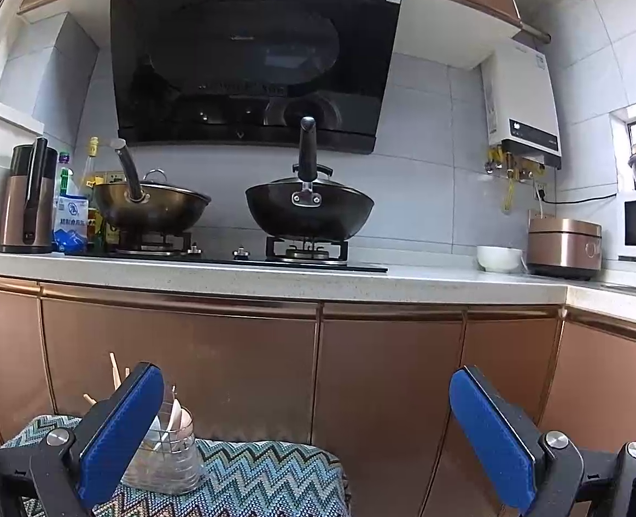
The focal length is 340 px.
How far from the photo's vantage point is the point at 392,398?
60.8cm

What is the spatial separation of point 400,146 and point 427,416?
3.056ft

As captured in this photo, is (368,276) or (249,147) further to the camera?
(249,147)

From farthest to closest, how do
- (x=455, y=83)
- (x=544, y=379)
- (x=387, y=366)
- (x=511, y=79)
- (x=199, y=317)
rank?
(x=455, y=83), (x=511, y=79), (x=544, y=379), (x=387, y=366), (x=199, y=317)

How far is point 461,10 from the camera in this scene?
0.803 metres

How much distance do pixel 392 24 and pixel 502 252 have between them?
82.4cm

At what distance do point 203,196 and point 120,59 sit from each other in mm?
583

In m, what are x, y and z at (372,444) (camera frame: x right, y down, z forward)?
(0.113, 0.378, 0.609)

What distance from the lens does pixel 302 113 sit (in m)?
1.023

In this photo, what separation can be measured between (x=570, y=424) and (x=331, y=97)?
3.730 feet

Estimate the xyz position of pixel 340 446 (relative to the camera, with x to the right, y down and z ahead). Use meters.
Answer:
(0.048, 0.374, 0.600)

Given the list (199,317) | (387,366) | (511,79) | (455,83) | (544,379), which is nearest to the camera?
(199,317)

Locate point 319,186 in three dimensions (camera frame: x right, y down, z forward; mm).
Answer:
(4, -150, 690)

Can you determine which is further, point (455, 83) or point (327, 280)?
point (455, 83)

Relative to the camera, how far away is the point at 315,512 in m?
0.385

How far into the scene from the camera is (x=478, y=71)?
1.207 meters

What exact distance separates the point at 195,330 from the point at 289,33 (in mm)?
779

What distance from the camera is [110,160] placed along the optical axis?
104.7 centimetres

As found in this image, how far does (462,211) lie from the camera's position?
1.218 metres

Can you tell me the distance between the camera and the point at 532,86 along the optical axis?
42.41 inches

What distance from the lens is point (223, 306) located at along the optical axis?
0.557m

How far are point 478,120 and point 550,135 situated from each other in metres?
0.329

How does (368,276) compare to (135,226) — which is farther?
(135,226)
